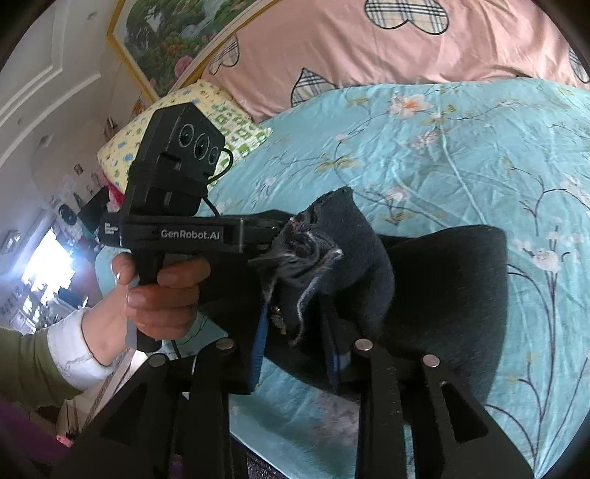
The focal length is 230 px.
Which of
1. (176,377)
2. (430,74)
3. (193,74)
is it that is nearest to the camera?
(176,377)

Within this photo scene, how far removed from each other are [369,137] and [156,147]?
1.162 feet

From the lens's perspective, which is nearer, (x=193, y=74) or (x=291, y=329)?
(x=291, y=329)

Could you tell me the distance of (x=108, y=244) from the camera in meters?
0.120

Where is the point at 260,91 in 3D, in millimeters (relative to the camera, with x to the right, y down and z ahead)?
(-108, -499, 620)

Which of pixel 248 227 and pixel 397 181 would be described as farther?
pixel 397 181

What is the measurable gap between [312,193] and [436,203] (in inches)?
7.21

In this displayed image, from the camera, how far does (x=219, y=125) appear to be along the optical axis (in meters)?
0.626

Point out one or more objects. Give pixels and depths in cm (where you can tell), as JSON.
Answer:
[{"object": "pants", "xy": [442, 287]}, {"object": "teal bed", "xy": [460, 147], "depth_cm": 21.5}]

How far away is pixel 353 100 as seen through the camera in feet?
1.567

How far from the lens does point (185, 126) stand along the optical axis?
0.131m

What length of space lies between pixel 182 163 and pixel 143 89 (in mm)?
1768

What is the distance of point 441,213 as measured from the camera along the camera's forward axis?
172 mm

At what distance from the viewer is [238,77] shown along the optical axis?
23.69 inches

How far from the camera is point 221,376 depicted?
0.063 metres

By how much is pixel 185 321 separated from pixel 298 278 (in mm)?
116

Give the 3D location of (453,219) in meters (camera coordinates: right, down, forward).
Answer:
(0.138, -0.020, 0.160)

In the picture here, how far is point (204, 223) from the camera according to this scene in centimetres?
10.9
